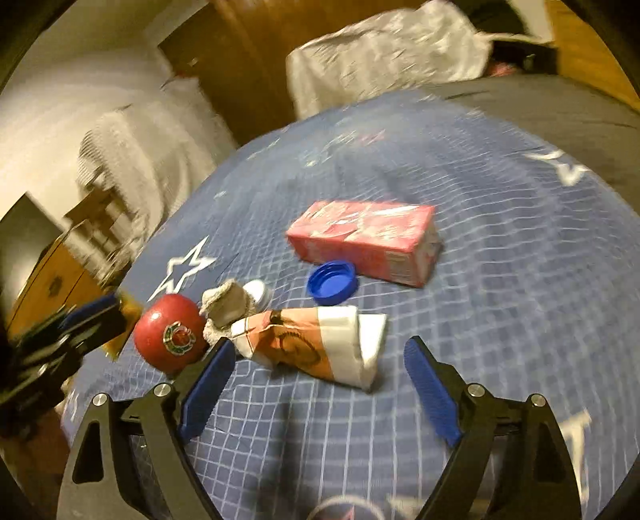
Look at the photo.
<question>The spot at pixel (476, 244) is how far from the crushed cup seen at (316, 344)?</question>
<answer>~130 millimetres</answer>
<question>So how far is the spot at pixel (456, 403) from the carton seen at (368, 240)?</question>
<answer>~109 millimetres</answer>
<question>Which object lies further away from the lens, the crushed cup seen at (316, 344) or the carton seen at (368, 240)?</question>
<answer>the carton</answer>
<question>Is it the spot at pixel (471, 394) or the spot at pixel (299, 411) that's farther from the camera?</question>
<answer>the spot at pixel (299, 411)</answer>
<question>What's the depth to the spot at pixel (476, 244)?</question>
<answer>~148 millimetres</answer>
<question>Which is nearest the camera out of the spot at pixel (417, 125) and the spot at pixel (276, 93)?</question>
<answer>the spot at pixel (417, 125)</answer>
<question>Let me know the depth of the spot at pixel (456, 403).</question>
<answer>~61 millimetres</answer>
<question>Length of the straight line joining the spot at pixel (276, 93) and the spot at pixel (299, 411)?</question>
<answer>~1991 millimetres</answer>
